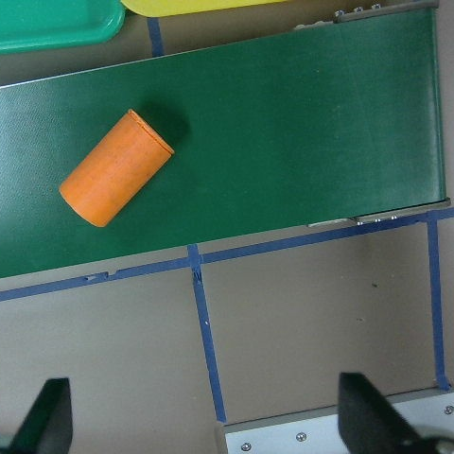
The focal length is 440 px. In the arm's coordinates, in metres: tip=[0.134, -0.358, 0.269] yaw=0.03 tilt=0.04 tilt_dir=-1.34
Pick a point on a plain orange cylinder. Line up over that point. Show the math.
Plain orange cylinder: at (132, 151)
Going straight down, the gripper lands at: (180, 245)
Gap right in the image: about -0.035 m
Gap up in the image: about 0.088 m
Image right, in the arm's axes = (cos(yaw), sin(yaw)) = (cos(0.03), sin(0.03)) = (1.000, 0.030)
Image up, in the arm's axes = (-sin(yaw), cos(yaw)) = (-0.030, 1.000)
Move = gap right * image right + gap up * image up = -0.035 * (1.000, 0.030) + 0.088 * (-0.030, 1.000) = (-0.038, 0.087) m
New position = tip + move = (0.134, -0.358) + (-0.038, 0.087) = (0.096, -0.271) m
Distance to move = sqrt((-0.038)^2 + 0.087^2) = 0.095 m
Lined up before moving (within 0.02 m)? 0.095 >= 0.02, so no
